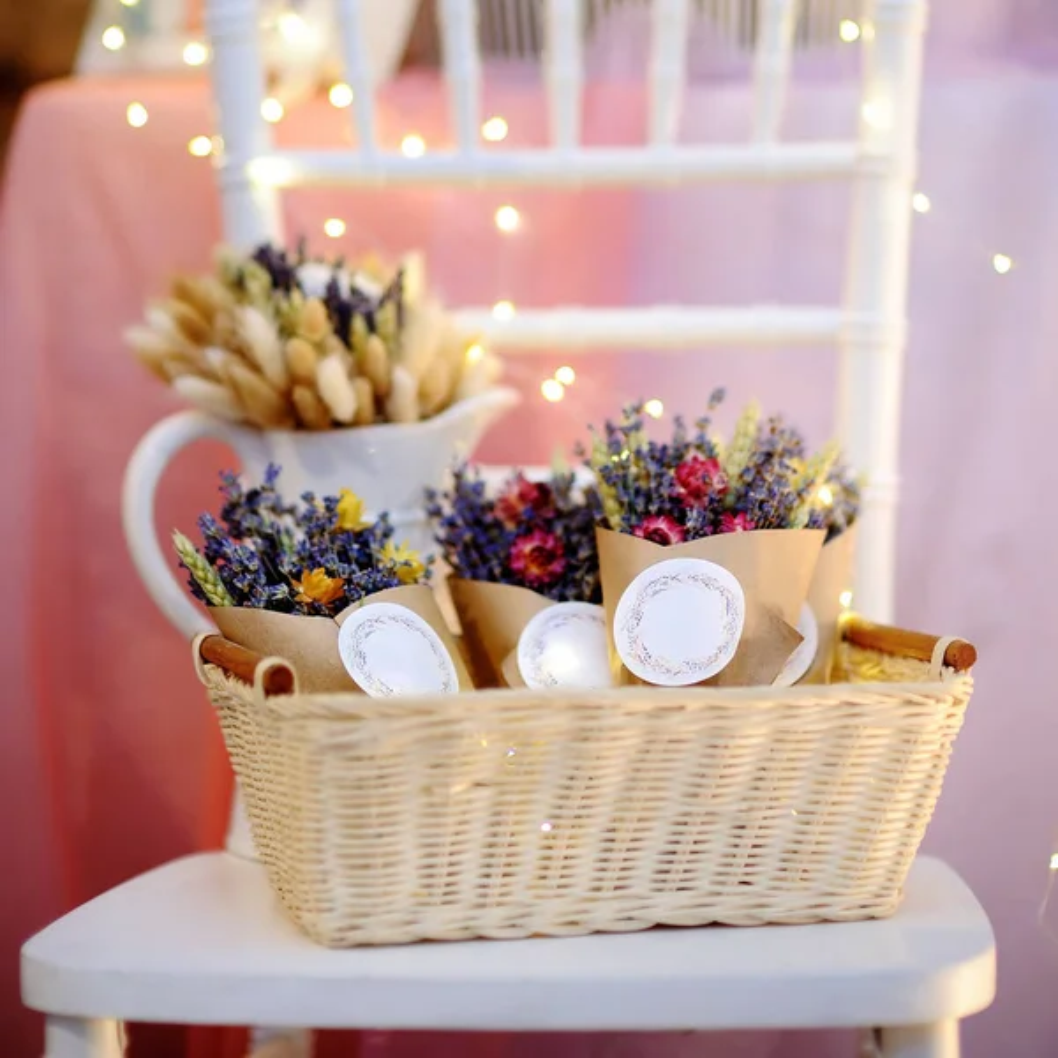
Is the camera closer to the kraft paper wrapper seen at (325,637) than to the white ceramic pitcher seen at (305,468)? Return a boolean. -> true
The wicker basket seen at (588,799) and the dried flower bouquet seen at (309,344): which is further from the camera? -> dried flower bouquet
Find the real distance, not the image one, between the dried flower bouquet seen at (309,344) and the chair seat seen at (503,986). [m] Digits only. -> 0.340
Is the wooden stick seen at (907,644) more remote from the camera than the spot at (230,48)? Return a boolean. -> false
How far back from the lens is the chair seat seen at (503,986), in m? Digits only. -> 0.760
